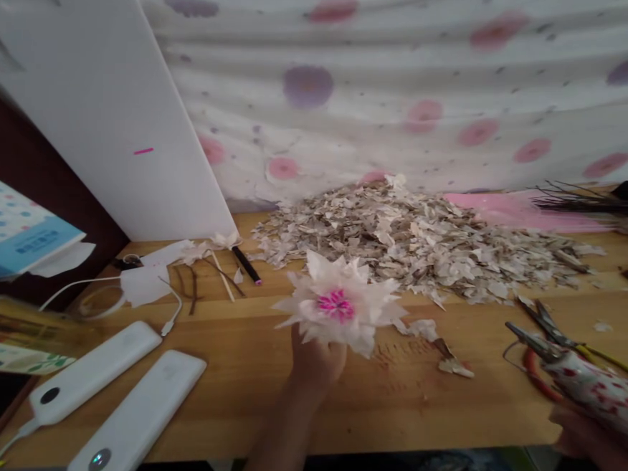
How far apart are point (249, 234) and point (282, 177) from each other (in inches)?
8.35

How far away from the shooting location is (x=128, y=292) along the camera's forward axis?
0.457m

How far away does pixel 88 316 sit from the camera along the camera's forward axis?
0.428 m

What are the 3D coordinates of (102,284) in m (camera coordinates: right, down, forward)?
(-0.459, 0.140, 0.491)

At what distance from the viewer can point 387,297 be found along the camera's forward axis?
0.596ft

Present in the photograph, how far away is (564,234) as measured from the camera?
1.616 ft

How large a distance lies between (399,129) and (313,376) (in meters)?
0.586

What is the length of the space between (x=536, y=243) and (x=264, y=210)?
64.1cm

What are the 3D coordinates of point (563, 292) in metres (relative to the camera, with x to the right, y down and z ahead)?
(0.417, 0.127, 0.387)

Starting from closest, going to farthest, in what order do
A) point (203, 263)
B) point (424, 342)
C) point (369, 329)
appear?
point (369, 329) → point (424, 342) → point (203, 263)

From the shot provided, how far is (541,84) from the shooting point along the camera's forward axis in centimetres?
42.1

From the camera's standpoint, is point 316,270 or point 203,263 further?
point 203,263

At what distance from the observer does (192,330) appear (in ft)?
1.276

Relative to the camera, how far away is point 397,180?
57.0 cm

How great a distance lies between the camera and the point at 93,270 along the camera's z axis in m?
0.521

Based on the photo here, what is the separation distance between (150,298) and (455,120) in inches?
31.20

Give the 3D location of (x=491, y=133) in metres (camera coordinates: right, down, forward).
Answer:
(0.403, -0.308, 0.506)

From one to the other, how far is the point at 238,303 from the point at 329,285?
296 mm

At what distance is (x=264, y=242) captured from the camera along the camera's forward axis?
1.808 ft

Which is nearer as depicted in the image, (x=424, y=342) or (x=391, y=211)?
(x=424, y=342)

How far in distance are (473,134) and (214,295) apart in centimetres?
71.9

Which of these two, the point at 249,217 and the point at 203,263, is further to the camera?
the point at 249,217

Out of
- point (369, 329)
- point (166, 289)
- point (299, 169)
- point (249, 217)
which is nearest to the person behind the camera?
point (369, 329)
